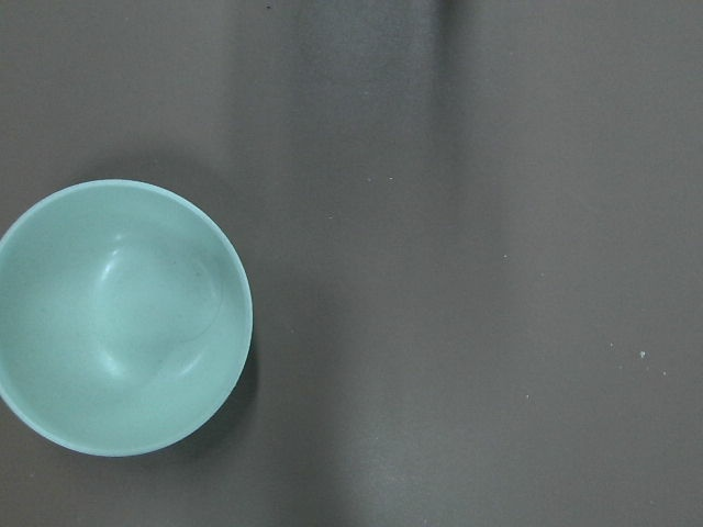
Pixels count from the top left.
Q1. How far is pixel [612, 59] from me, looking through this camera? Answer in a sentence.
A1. In camera coordinates, pixel [612, 59] has a depth of 11.9in.

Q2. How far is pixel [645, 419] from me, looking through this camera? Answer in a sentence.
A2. In camera coordinates, pixel [645, 419] has a depth of 11.9in.

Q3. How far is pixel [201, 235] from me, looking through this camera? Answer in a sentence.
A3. In camera coordinates, pixel [201, 235] has a depth of 10.6in.

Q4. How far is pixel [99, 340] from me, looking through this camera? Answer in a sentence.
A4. In camera coordinates, pixel [99, 340] has a depth of 11.5in.

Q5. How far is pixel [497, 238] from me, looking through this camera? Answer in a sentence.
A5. In camera coordinates, pixel [497, 238] has a depth of 11.9in.

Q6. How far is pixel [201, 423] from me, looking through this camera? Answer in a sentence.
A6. In camera coordinates, pixel [201, 423] has a depth of 9.7in.

